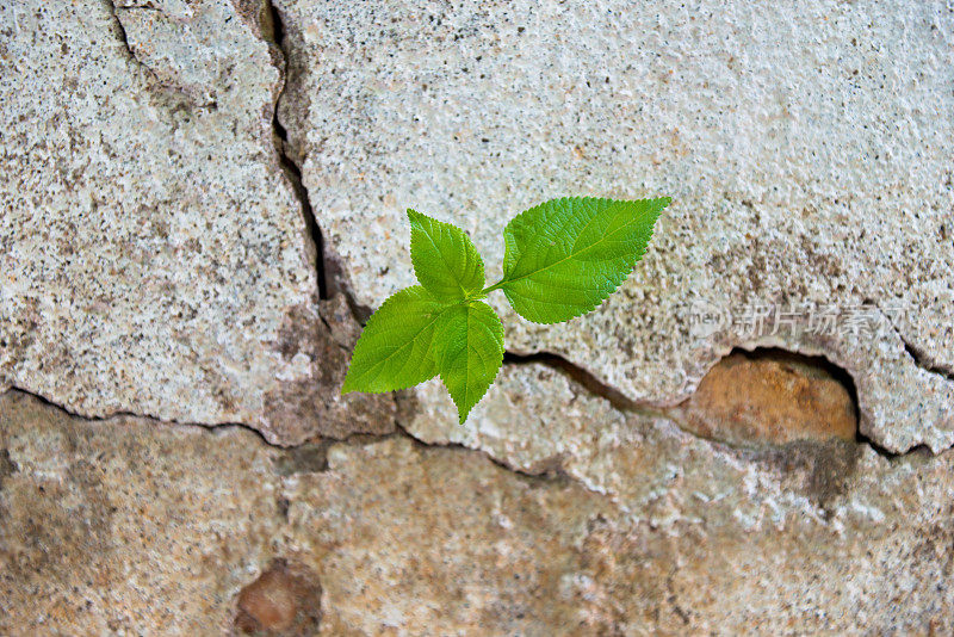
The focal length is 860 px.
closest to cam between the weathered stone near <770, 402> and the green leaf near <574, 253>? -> The green leaf
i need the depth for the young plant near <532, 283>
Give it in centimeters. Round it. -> 29 cm
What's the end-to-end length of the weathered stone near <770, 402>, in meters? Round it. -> 0.07 m
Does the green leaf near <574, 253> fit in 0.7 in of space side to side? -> No
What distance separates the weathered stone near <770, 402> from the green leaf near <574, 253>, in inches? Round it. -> 4 in
